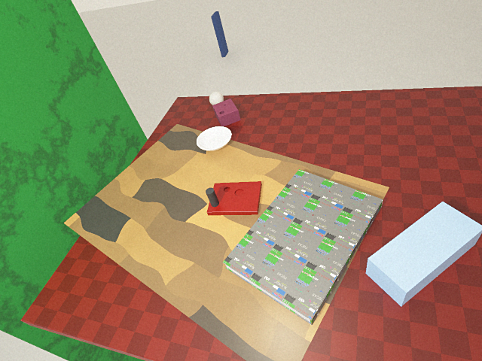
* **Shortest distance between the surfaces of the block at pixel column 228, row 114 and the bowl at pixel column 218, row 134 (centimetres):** 2.1 cm
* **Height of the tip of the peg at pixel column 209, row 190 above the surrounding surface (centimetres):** 3.8 cm
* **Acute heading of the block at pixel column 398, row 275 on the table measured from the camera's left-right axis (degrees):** 32 deg
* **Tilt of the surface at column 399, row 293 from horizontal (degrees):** 90 deg
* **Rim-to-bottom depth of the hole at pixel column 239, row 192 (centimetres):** 0.3 cm
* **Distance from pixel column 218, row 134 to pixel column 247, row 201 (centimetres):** 24.0 cm
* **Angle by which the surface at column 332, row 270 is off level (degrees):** 0 deg
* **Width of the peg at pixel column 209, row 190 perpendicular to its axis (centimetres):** 1.6 cm
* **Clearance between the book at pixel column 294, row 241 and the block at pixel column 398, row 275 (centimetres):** 2.7 cm
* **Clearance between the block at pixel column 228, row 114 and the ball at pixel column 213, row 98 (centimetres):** 2.2 cm
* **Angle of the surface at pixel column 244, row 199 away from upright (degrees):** 89 deg
